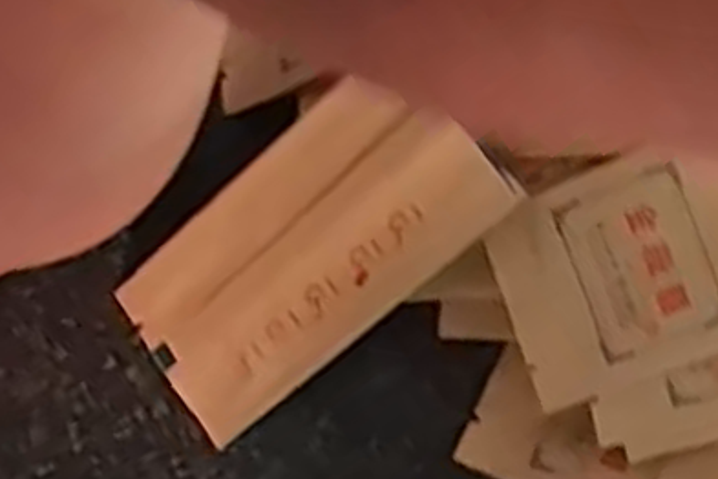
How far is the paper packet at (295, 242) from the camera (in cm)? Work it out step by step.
Endpoints: (166, 376), (460, 127)
True size: about 9.9 cm
Size in the image = sqrt((460 - 166)^2 + (376 - 127)^2) = 385 px
Focal length: about 1120 px
Depth = focal length * true size / size in the image = 1120 * 9.9 / 385 = 28.8 cm
